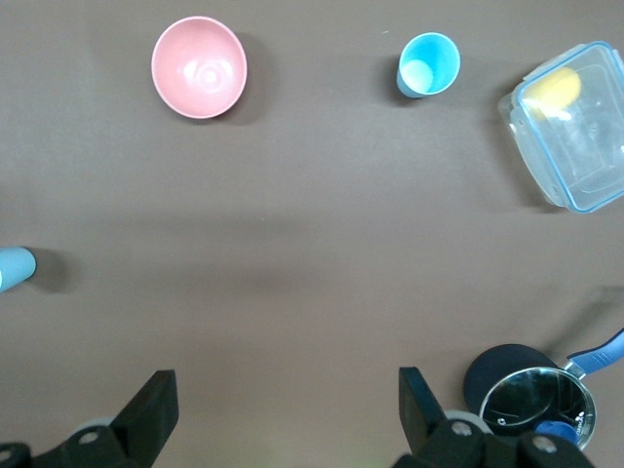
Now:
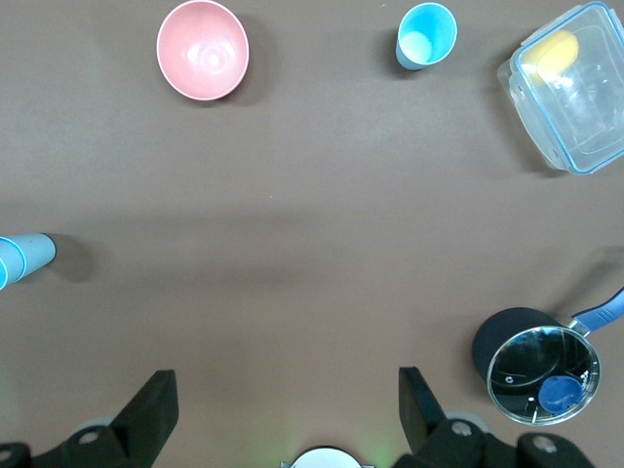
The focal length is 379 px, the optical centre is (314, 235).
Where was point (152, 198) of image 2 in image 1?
[139, 215]
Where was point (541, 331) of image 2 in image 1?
[536, 373]
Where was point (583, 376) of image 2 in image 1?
[578, 419]
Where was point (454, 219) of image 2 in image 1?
[450, 251]
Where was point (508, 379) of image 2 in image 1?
[500, 421]
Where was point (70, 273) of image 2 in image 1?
[49, 288]
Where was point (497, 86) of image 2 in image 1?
[498, 118]
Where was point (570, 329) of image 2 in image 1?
[566, 371]
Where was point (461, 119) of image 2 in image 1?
[461, 150]
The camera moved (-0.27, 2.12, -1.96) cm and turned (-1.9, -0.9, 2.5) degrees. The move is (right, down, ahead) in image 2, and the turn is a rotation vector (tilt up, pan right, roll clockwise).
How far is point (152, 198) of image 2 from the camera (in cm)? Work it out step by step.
In image 1: (139, 215)
Lens distortion: small
Without the rotation = (139, 215) rotated by (1.9, 0.9, -2.5) degrees = (145, 210)
Shift in y = 210 − 198 = 12 px
Pixels from centre = 210 − 235 = -25 px
Depth = (focal length × move down − pixels from centre × move ahead) ÷ shift = (379 × 2.12 − (-25) × (-1.96)) ÷ 12 = (803.48 − 49) ÷ 12 = 754.48 ÷ 12 = 62.9 cm
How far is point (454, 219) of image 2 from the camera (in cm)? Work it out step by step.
In image 1: (450, 251)
Lens distortion: small
Without the rotation = (450, 251) rotated by (1.9, 0.9, -2.5) degrees = (457, 232)
Shift in y = 232 − 219 = 13 px
Pixels from centre = 232 − 235 = -3 px
Depth = (focal length × move down − pixels from centre × move ahead) ÷ shift = (379 × 2.12 − (-3) × (-1.96)) ÷ 13 = (803.48 − 5.88) ÷ 13 = 797.6 ÷ 13 = 61.4 cm
